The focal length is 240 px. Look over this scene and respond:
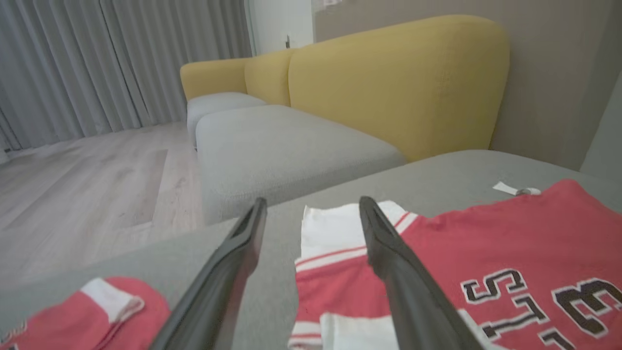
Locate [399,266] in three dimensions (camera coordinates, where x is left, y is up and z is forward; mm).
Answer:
(-27, -24, 71)

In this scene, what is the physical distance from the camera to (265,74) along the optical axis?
1.818 m

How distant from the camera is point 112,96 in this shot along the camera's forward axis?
2.703 meters

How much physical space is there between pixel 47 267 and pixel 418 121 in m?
1.368

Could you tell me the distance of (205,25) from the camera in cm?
286.1

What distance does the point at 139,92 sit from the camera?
9.265 feet

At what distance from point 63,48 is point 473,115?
3.785 meters

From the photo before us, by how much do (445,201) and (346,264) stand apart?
19.8 centimetres

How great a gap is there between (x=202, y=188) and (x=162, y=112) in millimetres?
3054

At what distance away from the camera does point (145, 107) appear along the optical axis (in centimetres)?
290.6

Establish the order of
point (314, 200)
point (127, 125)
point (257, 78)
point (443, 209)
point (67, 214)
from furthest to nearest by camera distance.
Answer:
point (127, 125) → point (257, 78) → point (67, 214) → point (314, 200) → point (443, 209)

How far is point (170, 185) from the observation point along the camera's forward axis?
1353mm

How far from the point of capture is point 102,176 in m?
1.553

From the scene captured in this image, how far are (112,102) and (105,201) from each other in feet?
7.350

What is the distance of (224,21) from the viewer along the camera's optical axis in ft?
9.609

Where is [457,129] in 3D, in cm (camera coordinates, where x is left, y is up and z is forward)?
(-41.5, 16.0, 66.6)

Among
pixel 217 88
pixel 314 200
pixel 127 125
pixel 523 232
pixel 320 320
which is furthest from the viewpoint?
pixel 127 125

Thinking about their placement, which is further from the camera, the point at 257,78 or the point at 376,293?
the point at 257,78

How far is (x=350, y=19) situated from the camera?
4.247ft

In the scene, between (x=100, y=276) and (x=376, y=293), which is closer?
(x=376, y=293)

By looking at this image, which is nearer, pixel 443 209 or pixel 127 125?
pixel 443 209

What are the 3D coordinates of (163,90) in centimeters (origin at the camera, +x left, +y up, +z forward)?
(185.6, 120.1, 292.3)

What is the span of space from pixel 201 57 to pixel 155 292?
11.491 feet
